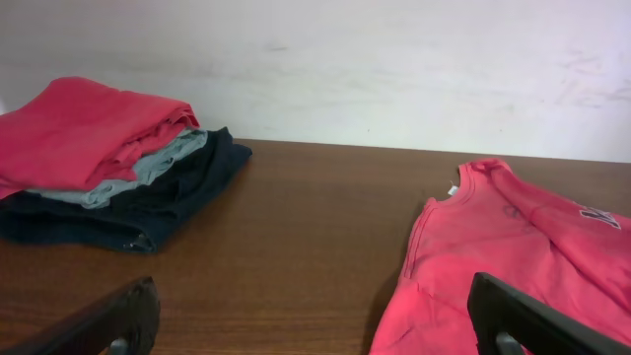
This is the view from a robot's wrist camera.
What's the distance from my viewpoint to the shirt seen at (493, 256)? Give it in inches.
Close to 14.5 in.
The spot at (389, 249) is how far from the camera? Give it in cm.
It's about 37.6 cm away.
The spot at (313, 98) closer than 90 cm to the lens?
yes
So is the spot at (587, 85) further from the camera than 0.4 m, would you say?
yes
